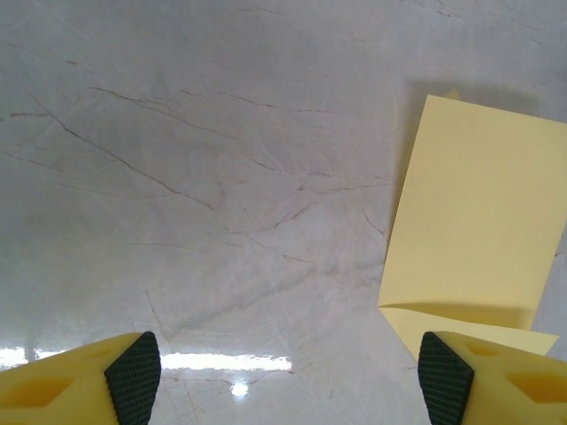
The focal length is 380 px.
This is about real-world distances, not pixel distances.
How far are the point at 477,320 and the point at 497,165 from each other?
0.265ft

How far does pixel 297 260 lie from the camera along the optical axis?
0.162m

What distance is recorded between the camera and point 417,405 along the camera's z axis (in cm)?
21.0

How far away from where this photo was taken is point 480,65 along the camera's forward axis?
0.634ft

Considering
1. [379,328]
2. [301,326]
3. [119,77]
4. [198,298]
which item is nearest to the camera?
[119,77]

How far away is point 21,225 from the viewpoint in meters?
0.117

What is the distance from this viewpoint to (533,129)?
184 mm

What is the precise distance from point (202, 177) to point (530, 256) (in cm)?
17.5

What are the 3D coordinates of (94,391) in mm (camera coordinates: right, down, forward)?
(-32, 31, 65)

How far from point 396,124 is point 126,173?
118mm

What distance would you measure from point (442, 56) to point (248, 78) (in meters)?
0.102

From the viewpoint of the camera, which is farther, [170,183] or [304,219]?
[304,219]

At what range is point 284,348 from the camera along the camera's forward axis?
166 mm

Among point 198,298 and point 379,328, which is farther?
point 379,328

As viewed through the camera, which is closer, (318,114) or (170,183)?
(170,183)

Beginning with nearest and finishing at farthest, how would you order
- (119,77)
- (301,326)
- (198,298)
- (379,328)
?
(119,77) < (198,298) < (301,326) < (379,328)

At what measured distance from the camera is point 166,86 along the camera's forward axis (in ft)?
0.424

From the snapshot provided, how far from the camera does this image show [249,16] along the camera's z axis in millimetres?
138

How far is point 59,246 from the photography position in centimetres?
12.2

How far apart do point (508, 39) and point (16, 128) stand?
22.8 centimetres

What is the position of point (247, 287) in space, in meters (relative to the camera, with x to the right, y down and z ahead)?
(-0.015, 0.030, 0.153)

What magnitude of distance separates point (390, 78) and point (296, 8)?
5.3 centimetres

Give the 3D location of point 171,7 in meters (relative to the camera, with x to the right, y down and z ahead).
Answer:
(-0.038, -0.069, 0.126)
